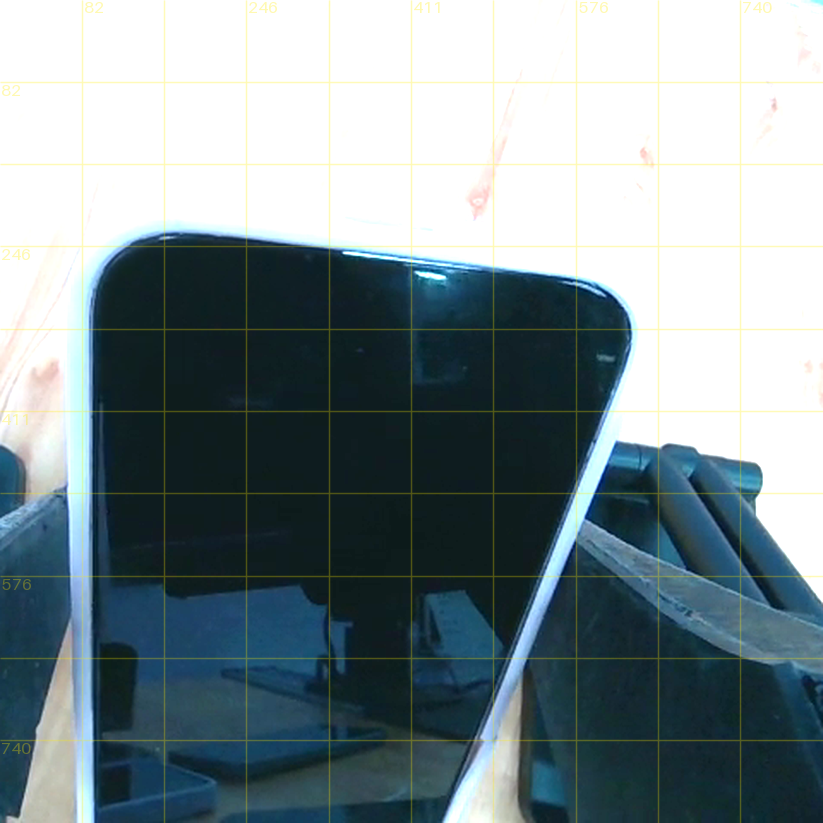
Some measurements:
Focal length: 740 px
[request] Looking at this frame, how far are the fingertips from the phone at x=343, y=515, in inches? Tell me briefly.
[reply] The phone at x=343, y=515 is 1.8 inches away.
